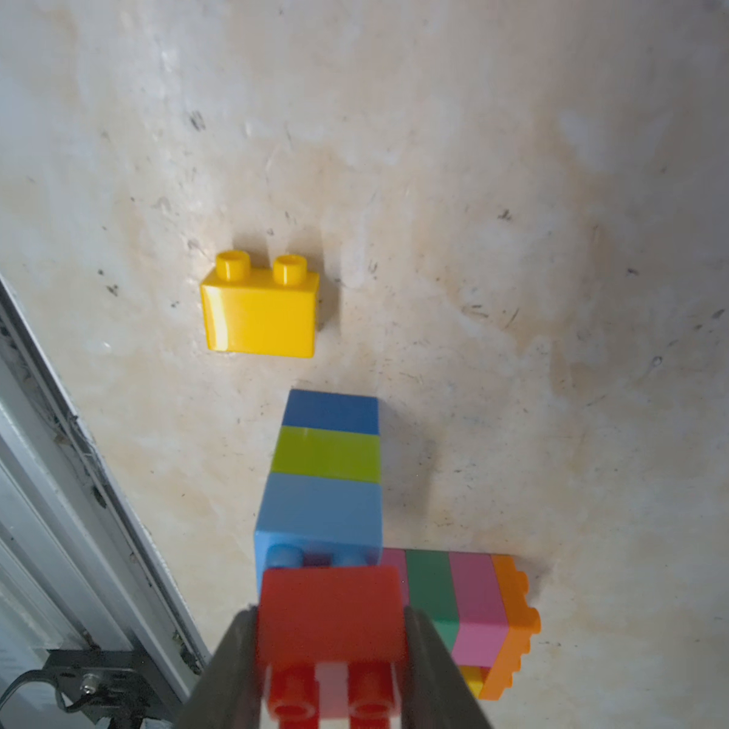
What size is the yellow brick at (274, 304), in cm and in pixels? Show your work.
Actual size ≈ 3.2 cm
Edges: (202, 299), (316, 307)
Apparent size = √((316 - 202)² + (307 - 299)²) = 114 px
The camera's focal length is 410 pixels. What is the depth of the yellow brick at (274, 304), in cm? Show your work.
Distance = focal length · actual size / apparent size = 410 · 3.2 / 114 = 11.5 cm
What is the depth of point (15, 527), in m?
0.197
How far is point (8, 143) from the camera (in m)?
0.109
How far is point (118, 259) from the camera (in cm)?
12.4
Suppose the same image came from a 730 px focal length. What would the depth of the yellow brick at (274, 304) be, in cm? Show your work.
Distance = focal length · actual size / apparent size = 730 · 3.2 / 114 = 20.5 cm
